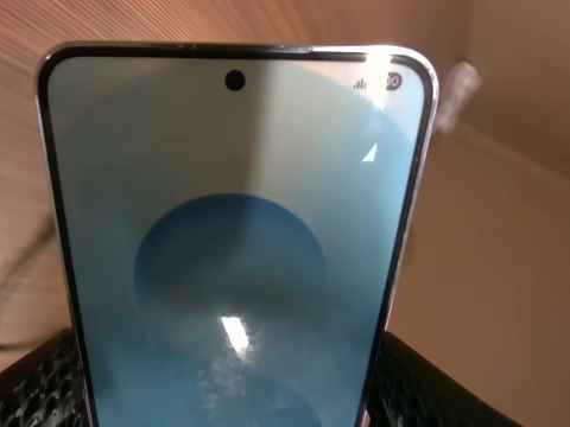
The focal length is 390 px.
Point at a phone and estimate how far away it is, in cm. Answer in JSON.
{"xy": [235, 152], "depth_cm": 7.4}
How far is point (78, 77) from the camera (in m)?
0.070
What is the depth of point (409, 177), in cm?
7.5
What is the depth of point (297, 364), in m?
0.093
